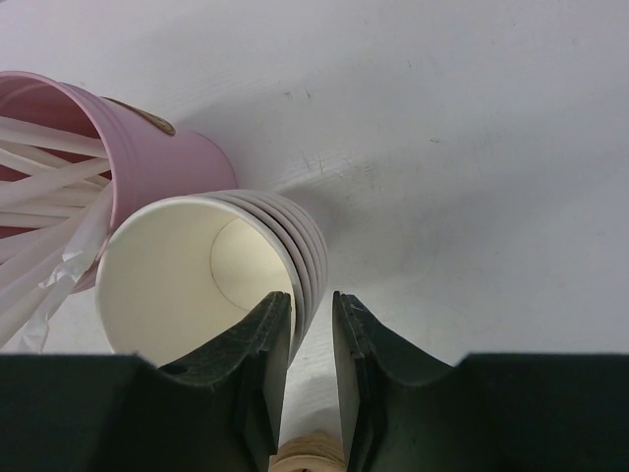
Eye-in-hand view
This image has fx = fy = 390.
Camera distance of pixel (42, 210)? A rough figure will do. Answer: 213 mm
Is the gap between the camera and pixel (395, 278) smaller than 180 mm? Answer: No
Give me the range from the camera to pixel (514, 207). A rough figure will do. Answer: 290 mm
Based on this photo, what's the distance between pixel (42, 210) and pixel (442, 71)? A rough figure will do. Answer: 281 mm
